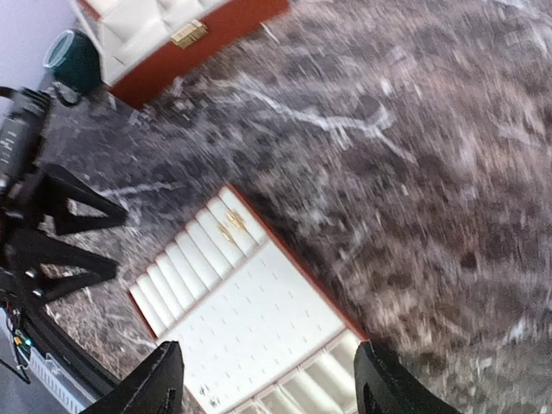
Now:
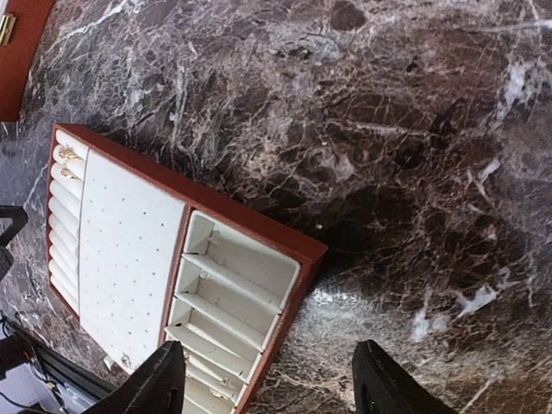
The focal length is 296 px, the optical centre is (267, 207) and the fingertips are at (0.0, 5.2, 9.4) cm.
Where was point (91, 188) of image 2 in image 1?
[257, 267]
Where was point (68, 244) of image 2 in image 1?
[189, 283]
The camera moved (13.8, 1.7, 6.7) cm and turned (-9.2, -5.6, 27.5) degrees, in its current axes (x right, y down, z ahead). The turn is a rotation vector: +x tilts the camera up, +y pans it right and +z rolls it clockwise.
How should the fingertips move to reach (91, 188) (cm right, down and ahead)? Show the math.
Same point in image 1: (257, 267)
Lens distortion: too large to triangulate
Depth by eye ≈ 16.2 cm
Right of the camera ≈ -11.0 cm
Down from the camera ≈ -1.2 cm
Offset = (right, down, depth) - fingertips = (-11.0, -1.2, 16.2) - (0.0, 5.2, 9.4) = (-11.0, -6.4, 6.8) cm
Between the fingers? no
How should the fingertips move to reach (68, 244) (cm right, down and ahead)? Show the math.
Same point in image 1: (189, 283)
Lens distortion: too large to triangulate
Depth by eye ≈ 18.9 cm
Right of the camera ≈ -15.2 cm
Down from the camera ≈ 2.8 cm
Offset = (right, down, depth) - fingertips = (-15.2, 2.8, 18.9) - (0.0, 5.2, 9.4) = (-15.2, -2.4, 9.5) cm
Between the fingers? no
